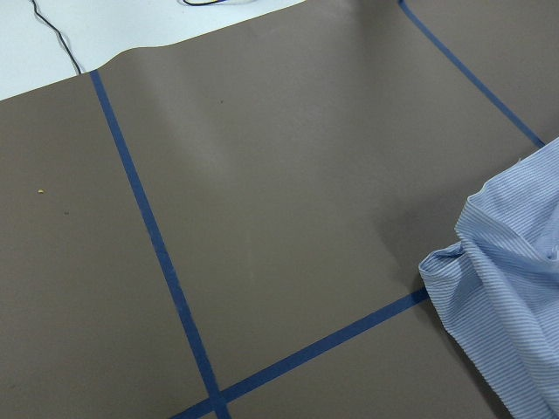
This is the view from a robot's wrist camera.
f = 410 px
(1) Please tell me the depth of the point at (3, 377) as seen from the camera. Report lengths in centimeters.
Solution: 32.0
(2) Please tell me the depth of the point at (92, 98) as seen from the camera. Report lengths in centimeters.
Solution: 46.3
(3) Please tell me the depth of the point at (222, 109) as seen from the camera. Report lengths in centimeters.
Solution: 45.3
